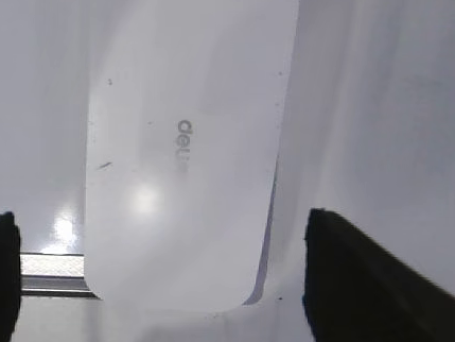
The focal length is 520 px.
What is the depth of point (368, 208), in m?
0.224
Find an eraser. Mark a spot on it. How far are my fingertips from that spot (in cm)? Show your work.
Where the fingertips would meet: pixel (161, 244), depth ≈ 12.1 cm
Eraser: pixel (191, 113), depth ≈ 16.3 cm
Forward = object depth − fingertip depth = 16.3 − 12.1 = 4.2 cm
Right of the fingertips ≈ 0.9 cm
Down from the fingertips ≈ -3.3 cm
Straight-line distance = √(forward² + right² + down²) = √(4.2² + 0.9² + (-3.3)²) = 5.4 cm
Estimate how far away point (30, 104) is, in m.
0.197
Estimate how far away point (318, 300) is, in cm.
11.2
